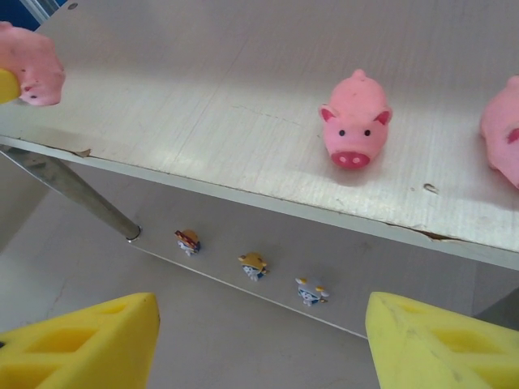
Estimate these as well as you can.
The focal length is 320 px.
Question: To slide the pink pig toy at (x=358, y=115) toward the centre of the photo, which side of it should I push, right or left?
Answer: right

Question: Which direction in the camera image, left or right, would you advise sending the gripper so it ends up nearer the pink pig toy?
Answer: right

